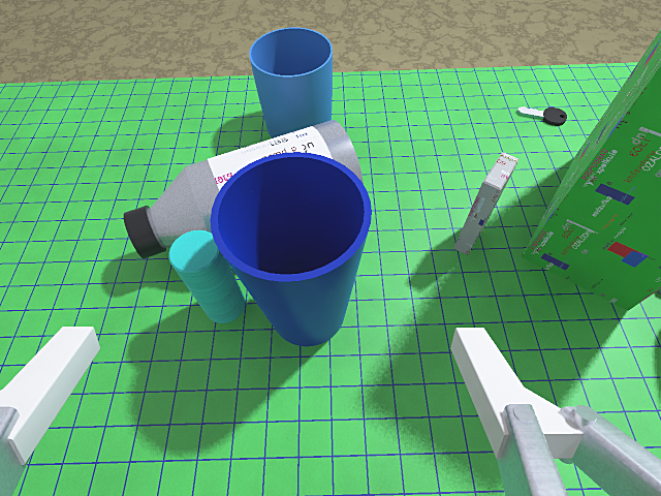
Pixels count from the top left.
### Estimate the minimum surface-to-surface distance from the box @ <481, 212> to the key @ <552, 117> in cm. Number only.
12.4

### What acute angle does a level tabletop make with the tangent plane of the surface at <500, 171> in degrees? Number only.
0

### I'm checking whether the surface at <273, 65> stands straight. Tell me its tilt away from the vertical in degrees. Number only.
2

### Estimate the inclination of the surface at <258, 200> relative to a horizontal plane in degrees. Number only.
84

